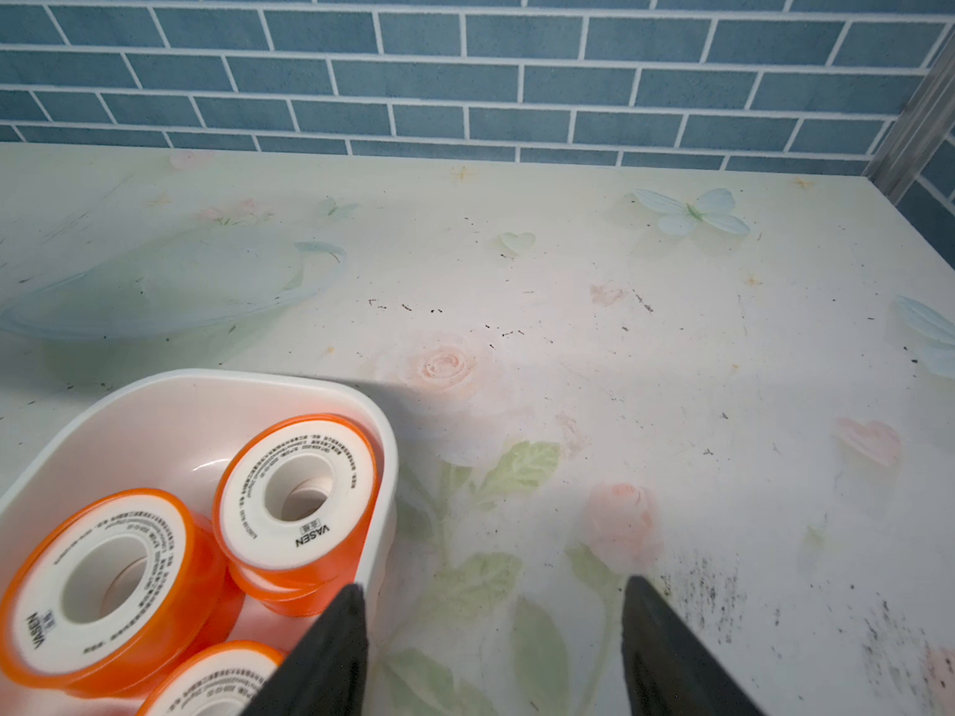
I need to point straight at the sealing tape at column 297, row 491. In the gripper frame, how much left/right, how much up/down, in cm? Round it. 9 cm to the left; 6 cm down
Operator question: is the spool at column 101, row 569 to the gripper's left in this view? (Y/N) Y
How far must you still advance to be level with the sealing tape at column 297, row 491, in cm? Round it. approximately 10 cm
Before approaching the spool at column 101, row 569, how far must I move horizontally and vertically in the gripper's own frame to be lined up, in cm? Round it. 17 cm to the left; 7 cm down
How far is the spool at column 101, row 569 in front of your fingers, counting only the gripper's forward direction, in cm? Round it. approximately 6 cm
